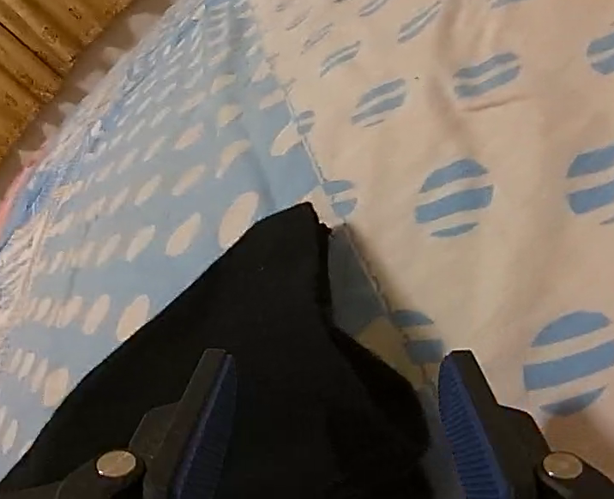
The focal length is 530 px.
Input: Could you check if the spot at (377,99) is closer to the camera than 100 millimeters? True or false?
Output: false
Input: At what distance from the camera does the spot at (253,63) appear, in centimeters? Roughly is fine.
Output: The range from the camera to the spot at (253,63) is 43 centimeters.
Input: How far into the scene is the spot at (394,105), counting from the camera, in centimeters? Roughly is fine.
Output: From the viewpoint of this photo, the spot at (394,105) is 23 centimeters away.
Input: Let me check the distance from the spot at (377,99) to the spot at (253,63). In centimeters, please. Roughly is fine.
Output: distance from the spot at (377,99) to the spot at (253,63) is roughly 22 centimeters
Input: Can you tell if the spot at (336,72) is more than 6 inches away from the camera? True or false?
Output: true
